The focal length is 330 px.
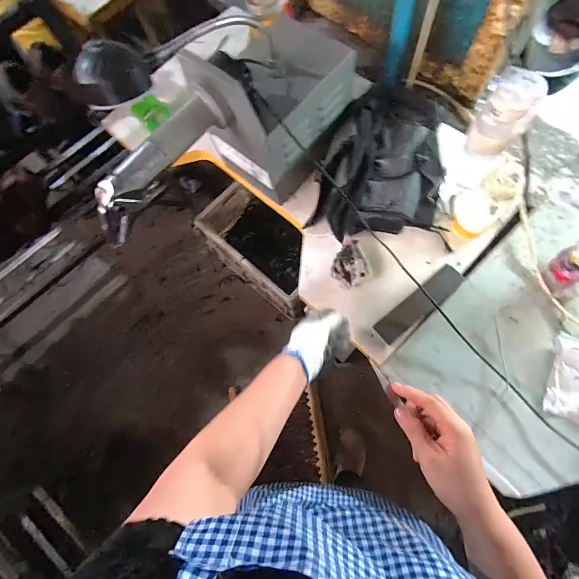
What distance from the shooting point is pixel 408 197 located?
728 millimetres

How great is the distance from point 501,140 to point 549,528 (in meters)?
1.103

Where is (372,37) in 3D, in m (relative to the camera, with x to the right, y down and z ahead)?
(0.228, -0.696, 0.907)

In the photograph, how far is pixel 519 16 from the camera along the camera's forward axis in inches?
26.46

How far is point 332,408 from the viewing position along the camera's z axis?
1.366 meters

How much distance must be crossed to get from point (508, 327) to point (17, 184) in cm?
157.5

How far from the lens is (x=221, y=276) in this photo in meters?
1.686

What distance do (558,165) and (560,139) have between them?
78mm

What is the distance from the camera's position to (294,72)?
0.616 meters

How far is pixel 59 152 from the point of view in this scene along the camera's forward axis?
4.084ft

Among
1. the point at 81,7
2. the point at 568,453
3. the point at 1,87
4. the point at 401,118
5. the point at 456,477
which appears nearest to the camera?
the point at 456,477

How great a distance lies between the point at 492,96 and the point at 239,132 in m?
0.433

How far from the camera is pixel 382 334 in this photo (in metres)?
0.665

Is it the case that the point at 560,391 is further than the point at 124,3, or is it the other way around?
the point at 124,3

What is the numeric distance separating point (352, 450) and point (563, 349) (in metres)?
0.922

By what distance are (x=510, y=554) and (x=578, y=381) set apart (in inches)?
16.93

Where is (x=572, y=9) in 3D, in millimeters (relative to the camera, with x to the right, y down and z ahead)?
(805, -796, 934)

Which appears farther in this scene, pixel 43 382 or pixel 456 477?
pixel 43 382

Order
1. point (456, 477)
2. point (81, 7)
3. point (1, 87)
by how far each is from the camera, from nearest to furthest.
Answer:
point (456, 477) < point (1, 87) < point (81, 7)

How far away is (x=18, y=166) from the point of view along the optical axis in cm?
115.8

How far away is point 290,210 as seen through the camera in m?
0.794

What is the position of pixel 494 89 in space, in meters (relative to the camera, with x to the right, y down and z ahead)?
(0.341, -0.333, 0.547)

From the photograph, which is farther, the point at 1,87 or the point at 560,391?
the point at 1,87
